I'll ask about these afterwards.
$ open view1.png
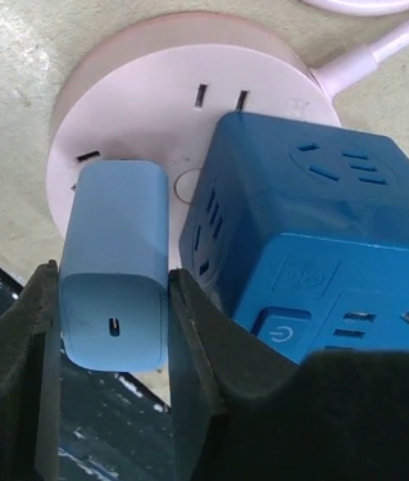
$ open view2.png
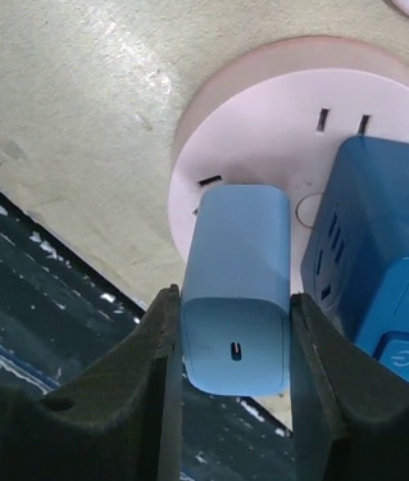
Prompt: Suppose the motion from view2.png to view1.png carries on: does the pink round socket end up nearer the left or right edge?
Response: Left.

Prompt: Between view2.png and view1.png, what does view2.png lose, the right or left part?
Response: Right.

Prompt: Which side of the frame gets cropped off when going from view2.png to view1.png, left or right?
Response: Left.

